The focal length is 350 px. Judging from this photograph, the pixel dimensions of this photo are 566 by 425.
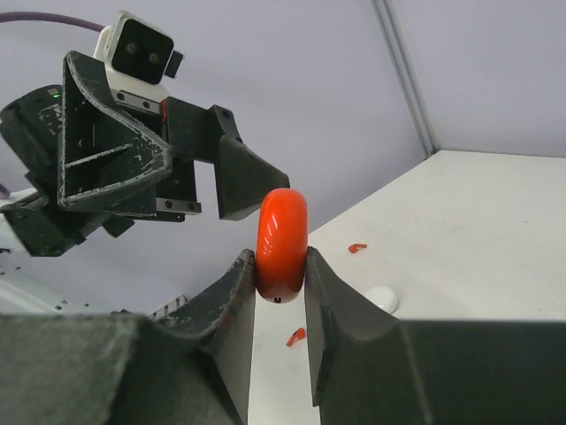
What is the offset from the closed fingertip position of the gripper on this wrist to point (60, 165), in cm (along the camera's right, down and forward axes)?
(-13.2, -4.7, 5.3)

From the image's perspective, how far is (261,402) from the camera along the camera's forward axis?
0.424 metres

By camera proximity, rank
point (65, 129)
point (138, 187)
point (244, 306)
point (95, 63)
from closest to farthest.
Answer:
point (244, 306) < point (138, 187) < point (65, 129) < point (95, 63)

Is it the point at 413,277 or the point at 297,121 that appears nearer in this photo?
the point at 413,277

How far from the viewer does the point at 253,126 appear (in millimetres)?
766

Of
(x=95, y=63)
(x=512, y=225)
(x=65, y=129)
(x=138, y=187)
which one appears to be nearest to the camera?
(x=138, y=187)

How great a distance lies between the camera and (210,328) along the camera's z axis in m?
0.065

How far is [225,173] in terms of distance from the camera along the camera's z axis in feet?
0.892

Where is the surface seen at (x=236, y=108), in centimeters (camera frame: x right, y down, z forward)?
(-10.4, -23.1, 74.6)

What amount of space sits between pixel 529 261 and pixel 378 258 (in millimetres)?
211

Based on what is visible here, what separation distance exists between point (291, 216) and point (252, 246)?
710 millimetres

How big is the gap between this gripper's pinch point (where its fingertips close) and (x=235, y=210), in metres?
0.121

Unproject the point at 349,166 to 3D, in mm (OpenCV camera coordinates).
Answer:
(164, -120, 864)

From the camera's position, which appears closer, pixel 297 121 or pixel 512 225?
pixel 512 225

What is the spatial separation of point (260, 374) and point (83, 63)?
0.412 meters

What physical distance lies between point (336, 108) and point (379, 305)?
52.0 centimetres

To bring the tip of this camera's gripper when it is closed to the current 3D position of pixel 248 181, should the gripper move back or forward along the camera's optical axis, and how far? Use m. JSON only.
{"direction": "forward", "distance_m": 0.106}

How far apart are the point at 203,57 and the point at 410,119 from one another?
0.530 metres

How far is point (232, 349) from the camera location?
0.231ft

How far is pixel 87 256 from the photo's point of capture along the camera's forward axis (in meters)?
0.722

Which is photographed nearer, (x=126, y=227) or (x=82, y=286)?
(x=126, y=227)

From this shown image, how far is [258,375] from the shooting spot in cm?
46.5

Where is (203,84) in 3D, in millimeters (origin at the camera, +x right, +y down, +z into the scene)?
(-168, -271, 714)

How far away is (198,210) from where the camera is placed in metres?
0.275

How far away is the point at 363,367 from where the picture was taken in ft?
0.163

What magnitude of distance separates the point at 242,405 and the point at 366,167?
83.5 cm

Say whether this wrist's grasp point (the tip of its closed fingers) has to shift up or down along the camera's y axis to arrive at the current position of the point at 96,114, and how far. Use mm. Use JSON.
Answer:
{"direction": "up", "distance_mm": 80}
